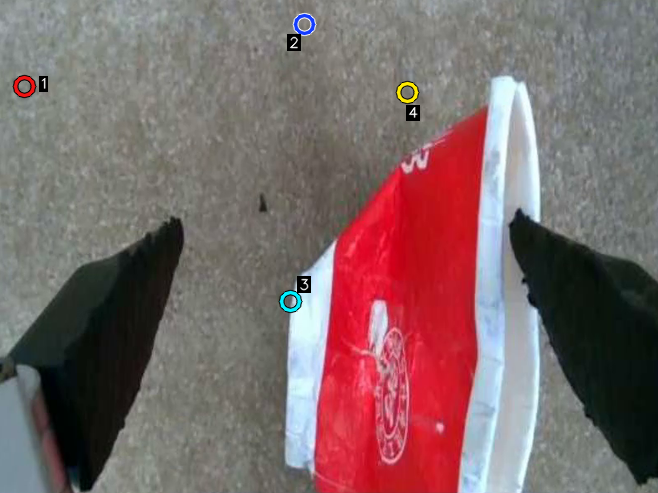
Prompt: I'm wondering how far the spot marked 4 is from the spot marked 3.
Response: They're about 9.7 centimeters apart.

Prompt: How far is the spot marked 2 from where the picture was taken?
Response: I'd estimate 19.6 centimeters.

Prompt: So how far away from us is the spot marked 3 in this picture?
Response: Its depth is about 19.9 centimeters.

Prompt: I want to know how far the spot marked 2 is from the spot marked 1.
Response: It's about 13.5 centimeters.

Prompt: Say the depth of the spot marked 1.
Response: About 18.5 centimeters.

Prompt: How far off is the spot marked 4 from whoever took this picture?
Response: About 20.2 centimeters.

